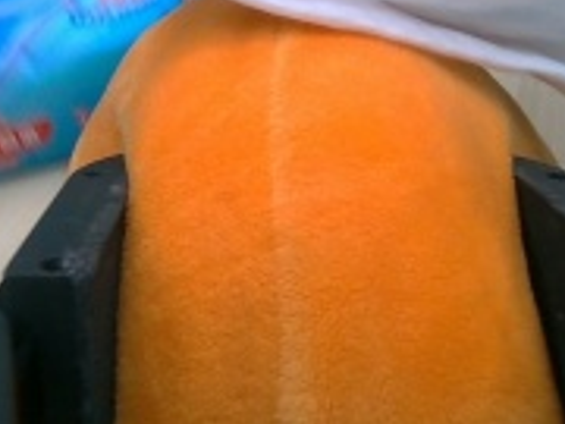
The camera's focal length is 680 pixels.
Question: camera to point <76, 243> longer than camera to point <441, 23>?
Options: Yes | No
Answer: No

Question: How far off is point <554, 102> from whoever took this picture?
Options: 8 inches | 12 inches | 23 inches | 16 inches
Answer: 12 inches

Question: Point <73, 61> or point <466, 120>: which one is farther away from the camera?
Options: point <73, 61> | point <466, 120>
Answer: point <73, 61>

